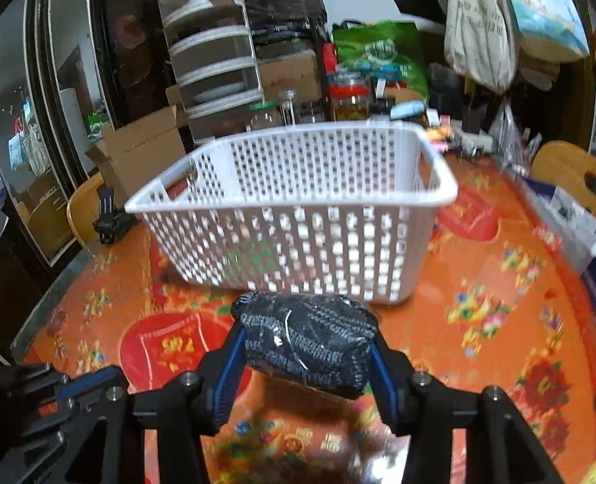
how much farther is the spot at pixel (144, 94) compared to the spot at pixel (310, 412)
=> 78.4 cm
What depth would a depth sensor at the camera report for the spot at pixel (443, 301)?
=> 22.7 cm
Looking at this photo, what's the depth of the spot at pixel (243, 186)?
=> 41.5 cm
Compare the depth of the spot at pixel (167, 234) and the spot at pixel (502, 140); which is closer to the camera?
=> the spot at pixel (167, 234)
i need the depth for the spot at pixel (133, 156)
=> 49.4 cm
